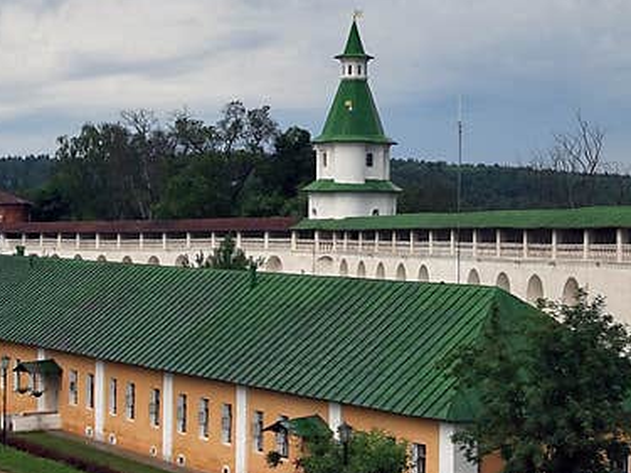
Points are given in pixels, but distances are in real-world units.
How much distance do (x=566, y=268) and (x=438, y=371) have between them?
92.2 ft

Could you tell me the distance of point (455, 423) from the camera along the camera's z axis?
28891 mm

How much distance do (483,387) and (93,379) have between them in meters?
19.3

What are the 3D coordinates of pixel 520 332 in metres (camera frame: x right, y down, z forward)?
(3.84, 1.80, 29.47)

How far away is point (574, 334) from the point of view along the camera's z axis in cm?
2665

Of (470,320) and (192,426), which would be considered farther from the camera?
(192,426)

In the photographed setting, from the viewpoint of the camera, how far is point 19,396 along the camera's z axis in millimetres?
50934

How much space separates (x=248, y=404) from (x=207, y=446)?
8.40 feet

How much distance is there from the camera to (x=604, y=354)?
87.3 ft

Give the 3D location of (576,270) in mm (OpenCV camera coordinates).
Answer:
(9249, 1213, 55632)

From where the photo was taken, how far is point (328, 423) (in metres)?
33.2

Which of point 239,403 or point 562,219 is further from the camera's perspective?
point 562,219

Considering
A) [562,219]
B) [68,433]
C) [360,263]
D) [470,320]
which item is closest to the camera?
[470,320]

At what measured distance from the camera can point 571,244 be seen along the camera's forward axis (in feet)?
188

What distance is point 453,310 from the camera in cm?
3314

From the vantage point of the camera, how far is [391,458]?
26.6 meters

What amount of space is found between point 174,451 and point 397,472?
47.7 feet

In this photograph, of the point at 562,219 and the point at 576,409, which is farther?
the point at 562,219

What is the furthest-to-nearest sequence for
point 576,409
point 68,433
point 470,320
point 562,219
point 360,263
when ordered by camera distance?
point 360,263 → point 562,219 → point 68,433 → point 470,320 → point 576,409

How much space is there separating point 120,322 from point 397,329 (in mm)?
13879

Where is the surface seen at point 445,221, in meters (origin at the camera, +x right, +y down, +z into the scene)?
(5.55, -0.64, 67.51)

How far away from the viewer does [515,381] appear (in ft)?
87.5

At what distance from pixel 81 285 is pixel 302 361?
17.8 m
